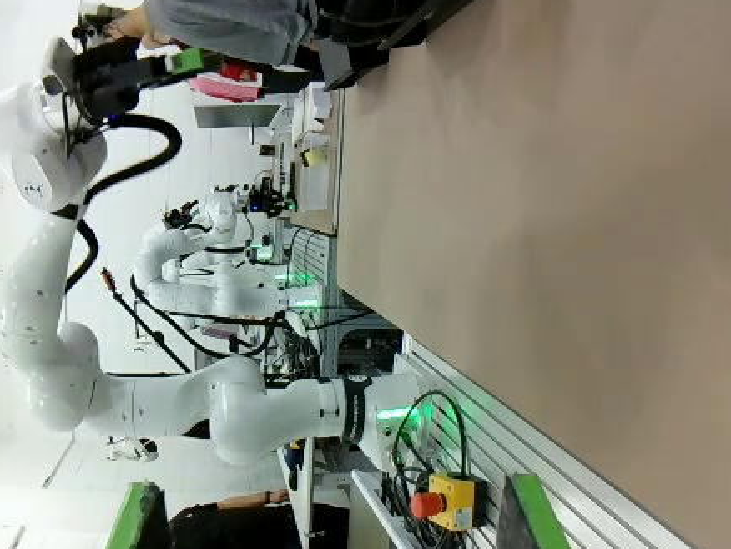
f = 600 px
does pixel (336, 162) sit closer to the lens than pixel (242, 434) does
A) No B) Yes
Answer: A
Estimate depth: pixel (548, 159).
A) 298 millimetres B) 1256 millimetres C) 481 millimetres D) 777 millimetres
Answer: C
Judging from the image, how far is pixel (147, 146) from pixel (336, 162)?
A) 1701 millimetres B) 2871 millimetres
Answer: B
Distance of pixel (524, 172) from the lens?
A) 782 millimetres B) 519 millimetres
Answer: B
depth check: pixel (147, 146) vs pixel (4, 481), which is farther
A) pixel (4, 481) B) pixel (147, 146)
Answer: B
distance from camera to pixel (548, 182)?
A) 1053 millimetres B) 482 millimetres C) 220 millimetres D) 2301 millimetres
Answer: B
